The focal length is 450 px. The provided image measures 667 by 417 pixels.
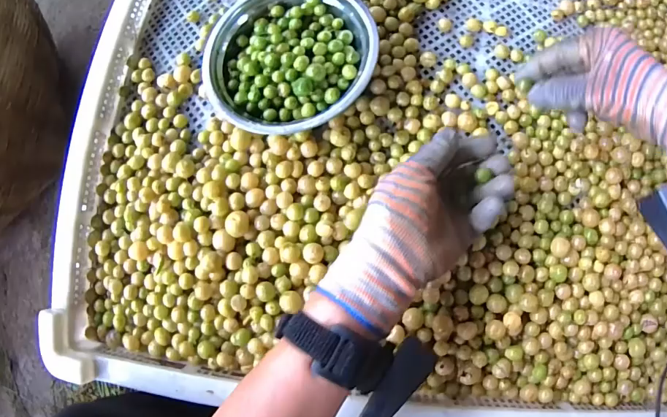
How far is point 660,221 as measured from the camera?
0.244m

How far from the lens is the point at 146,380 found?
1.216 ft

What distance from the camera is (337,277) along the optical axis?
285mm

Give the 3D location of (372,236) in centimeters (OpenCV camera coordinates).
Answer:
(2.5, 1.8, 28.8)

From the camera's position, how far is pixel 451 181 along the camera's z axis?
0.346m

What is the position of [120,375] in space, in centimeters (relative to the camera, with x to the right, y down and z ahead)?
(-21.1, 14.5, 37.4)

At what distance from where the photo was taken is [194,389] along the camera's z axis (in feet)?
1.204

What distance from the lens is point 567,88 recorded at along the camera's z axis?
29.1cm

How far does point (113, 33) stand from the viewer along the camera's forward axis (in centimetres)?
42.5

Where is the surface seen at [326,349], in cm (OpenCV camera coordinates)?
(-0.6, 8.5, 26.5)

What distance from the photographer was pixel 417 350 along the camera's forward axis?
30.2cm

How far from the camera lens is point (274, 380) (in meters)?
0.259
